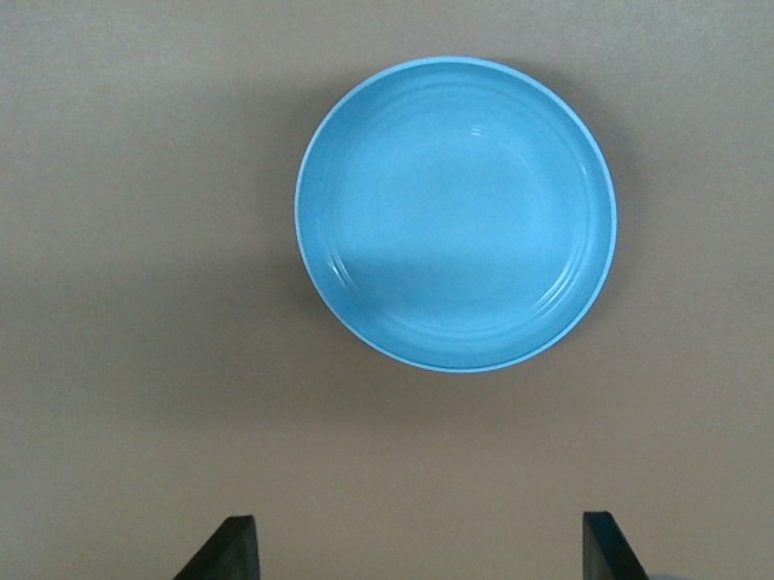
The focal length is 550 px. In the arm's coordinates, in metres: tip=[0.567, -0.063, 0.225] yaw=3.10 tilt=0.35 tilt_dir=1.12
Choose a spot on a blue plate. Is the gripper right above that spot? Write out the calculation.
Blue plate: pixel (457, 205)
Spot straight below the gripper: (486, 267)
Gap right in the picture ≈ -0.019 m
Gap up in the picture ≈ 0.040 m
Picture right, in the arm's axes = (cos(yaw), sin(yaw)) = (cos(3.10), sin(3.10)) = (-0.999, 0.042)
Picture up, in the arm's axes = (-sin(yaw), cos(yaw)) = (-0.042, -0.999)
Move = gap right * picture right + gap up * picture up = -0.019 * (-0.999, 0.042) + 0.040 * (-0.042, -0.999) = (0.017, -0.041) m
Goal = tip + move = (0.567, -0.063) + (0.017, -0.041) = (0.584, -0.104) m
Length of the move = sqrt(0.017^2 + (-0.041)^2) = 0.044 m
Lined up (within 0.02 m)? 0.044 >= 0.02, so no
